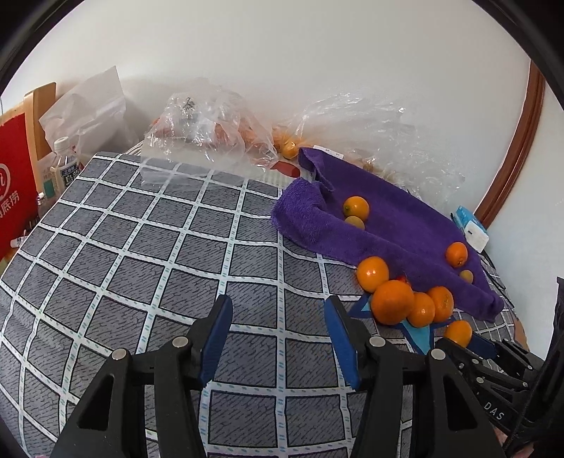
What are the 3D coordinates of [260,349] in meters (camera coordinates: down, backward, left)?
(0.064, -0.121, 0.011)

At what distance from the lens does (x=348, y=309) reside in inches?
6.60

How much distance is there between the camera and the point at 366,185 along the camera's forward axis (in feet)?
1.112

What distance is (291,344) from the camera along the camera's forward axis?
12.9 cm

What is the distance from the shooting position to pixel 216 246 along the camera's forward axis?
0.173 m

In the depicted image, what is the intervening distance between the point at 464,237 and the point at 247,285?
421 millimetres

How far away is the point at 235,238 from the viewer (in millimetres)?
185

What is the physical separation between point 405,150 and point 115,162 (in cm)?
52.6

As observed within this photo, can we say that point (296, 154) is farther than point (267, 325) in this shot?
Yes

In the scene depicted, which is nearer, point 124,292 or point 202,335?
point 202,335

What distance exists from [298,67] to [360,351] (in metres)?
0.476

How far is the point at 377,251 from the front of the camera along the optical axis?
0.191m

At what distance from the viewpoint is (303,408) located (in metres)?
0.100

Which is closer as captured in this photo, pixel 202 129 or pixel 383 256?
pixel 383 256

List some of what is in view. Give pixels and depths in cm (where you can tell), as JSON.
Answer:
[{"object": "red paper bag", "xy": [13, 183]}, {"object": "grey checked cloth", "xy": [141, 253], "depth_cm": 14.2}, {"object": "bottle", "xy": [63, 166]}]

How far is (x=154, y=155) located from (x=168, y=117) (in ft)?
0.208

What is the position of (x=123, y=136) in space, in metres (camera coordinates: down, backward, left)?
(-0.226, -0.323, 0.324)

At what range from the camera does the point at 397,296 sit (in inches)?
5.92
